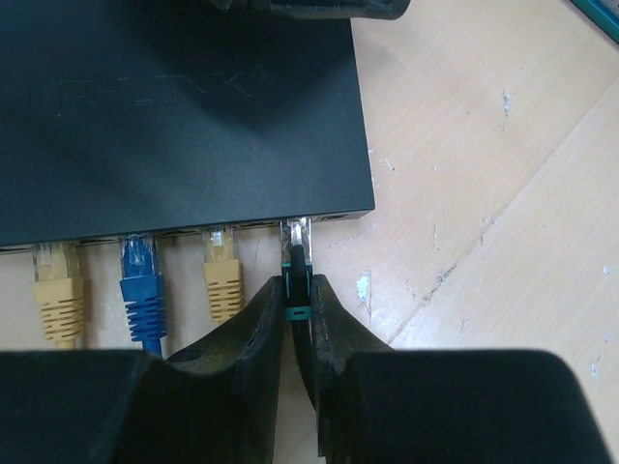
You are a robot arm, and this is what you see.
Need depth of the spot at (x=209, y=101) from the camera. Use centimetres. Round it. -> 14 centimetres
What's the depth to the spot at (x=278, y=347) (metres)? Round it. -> 0.12 metres
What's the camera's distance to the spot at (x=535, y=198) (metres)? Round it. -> 0.17 metres
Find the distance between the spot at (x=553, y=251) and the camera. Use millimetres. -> 170 millimetres
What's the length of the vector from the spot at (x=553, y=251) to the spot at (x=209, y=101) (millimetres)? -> 159 millimetres
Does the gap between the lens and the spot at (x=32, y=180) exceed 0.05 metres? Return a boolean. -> True
